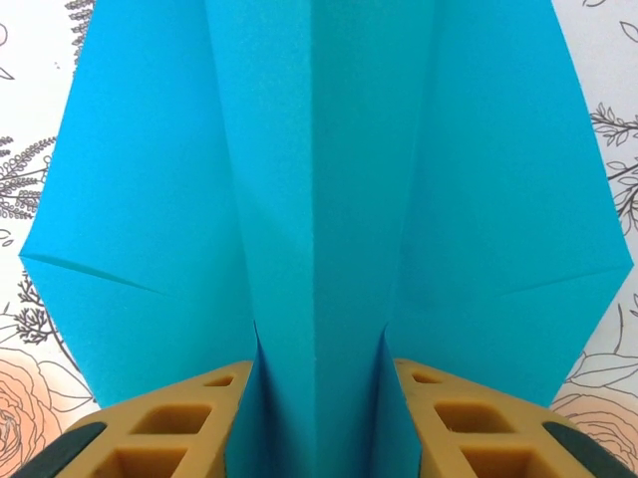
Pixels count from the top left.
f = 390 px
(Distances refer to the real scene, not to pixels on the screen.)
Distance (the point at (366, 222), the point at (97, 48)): 6.8 centimetres
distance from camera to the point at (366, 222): 7.1 centimetres
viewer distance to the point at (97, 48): 8.3 centimetres
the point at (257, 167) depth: 6.7 centimetres
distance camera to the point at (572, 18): 10.3 centimetres
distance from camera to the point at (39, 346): 9.8 centimetres
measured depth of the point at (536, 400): 8.8 centimetres
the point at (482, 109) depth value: 8.5 centimetres
